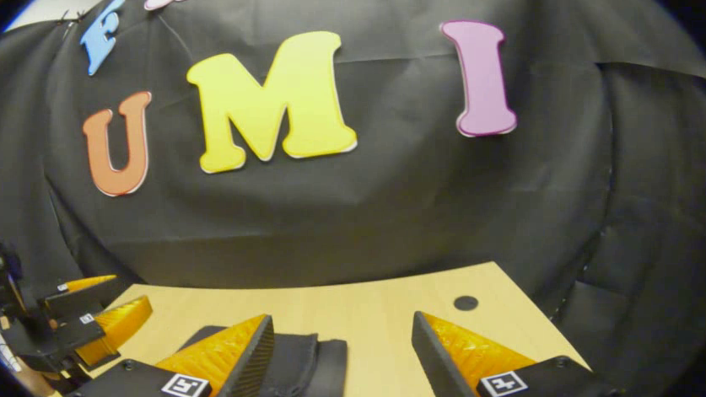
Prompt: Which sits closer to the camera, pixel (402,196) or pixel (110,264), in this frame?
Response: pixel (402,196)

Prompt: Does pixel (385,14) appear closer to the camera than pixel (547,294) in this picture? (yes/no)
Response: yes

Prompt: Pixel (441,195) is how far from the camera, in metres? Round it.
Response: 0.55 m

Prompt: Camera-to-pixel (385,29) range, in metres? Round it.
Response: 0.49 m

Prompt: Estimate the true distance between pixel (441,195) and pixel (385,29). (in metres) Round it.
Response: 0.43 m

